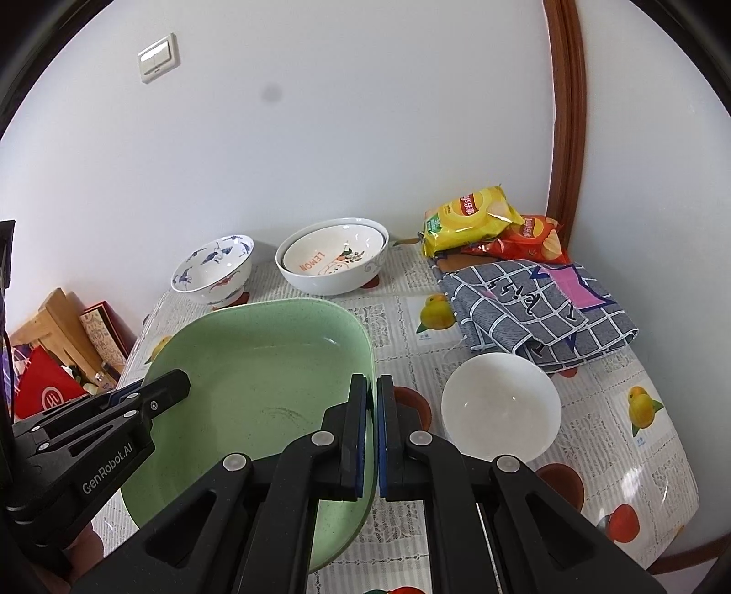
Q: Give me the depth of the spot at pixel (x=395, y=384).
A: The image puts the spot at pixel (x=395, y=384) at a depth of 33.2 centimetres.
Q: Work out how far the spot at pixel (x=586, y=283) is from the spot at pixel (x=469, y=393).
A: Measured point to point, the spot at pixel (x=586, y=283) and the spot at pixel (x=469, y=393) are 28.4 centimetres apart.
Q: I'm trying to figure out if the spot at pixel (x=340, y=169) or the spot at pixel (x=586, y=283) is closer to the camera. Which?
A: From the camera's viewpoint, the closer of the spot at pixel (x=340, y=169) and the spot at pixel (x=586, y=283) is the spot at pixel (x=586, y=283).
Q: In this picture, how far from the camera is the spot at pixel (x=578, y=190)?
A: The distance between the lens and the spot at pixel (x=578, y=190) is 46.9 centimetres.
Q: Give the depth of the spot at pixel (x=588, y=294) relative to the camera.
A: In camera coordinates, the spot at pixel (x=588, y=294) has a depth of 33.8 centimetres.
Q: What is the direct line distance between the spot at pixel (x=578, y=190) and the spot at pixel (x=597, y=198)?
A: The spot at pixel (x=597, y=198) lies at a distance from the spot at pixel (x=578, y=190) of about 6.2 centimetres.
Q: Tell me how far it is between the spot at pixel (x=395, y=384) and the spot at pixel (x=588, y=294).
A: The Euclidean distance from the spot at pixel (x=395, y=384) to the spot at pixel (x=588, y=294) measures 32.5 centimetres.
